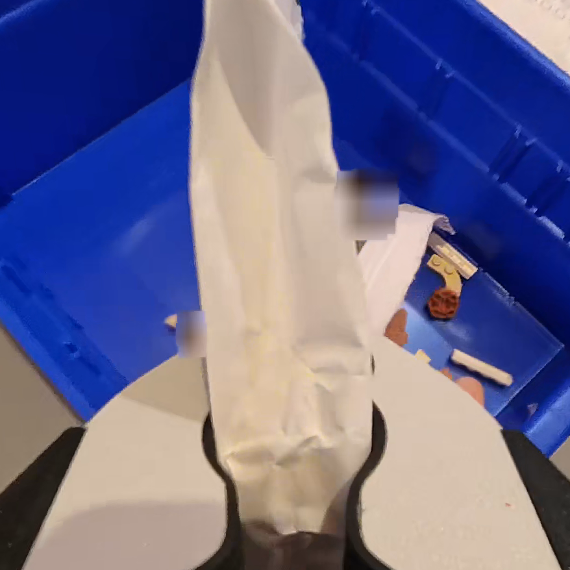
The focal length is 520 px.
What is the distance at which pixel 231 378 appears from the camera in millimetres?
82

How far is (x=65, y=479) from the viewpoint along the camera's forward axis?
3.09 inches

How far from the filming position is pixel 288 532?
88mm

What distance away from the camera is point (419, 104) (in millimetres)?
272

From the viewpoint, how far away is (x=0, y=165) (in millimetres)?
286

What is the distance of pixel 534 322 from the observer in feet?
0.914

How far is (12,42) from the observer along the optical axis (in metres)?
0.257
